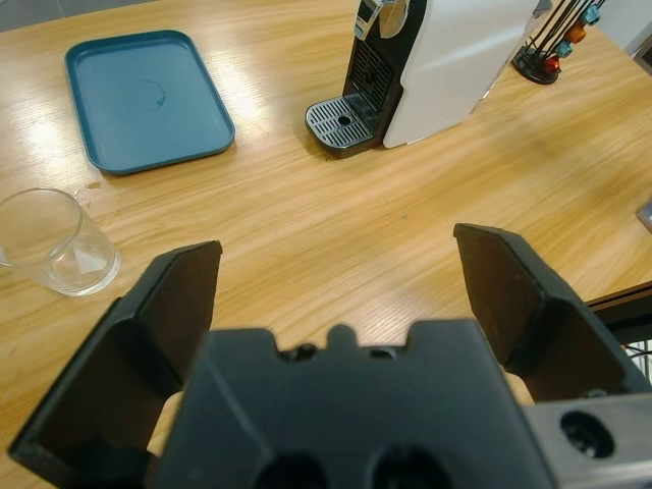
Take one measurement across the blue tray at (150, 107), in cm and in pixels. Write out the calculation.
Actual size ≈ 17.0 cm
Edges: (78, 114), (211, 83)
Size in pixels = √((211 - 78)² + (114 - 83)²) = 137 px
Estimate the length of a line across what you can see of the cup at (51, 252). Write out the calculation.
Actual size ≈ 7.5 cm
Edges: (37, 282), (75, 202)
Size in pixels = √((75 - 37)² + (282 - 202)²) = 89 px
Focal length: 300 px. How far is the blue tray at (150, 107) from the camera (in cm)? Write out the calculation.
Depth = focal length · actual size / size in pixels = 300 · 17.0 / 137 = 37.2 cm
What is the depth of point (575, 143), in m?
0.541
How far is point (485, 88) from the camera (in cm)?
44.2
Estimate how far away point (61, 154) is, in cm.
34.8
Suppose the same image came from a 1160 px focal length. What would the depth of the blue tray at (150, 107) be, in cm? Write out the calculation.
Depth = focal length · actual size / size in pixels = 1160 · 17.0 / 137 = 143.9 cm
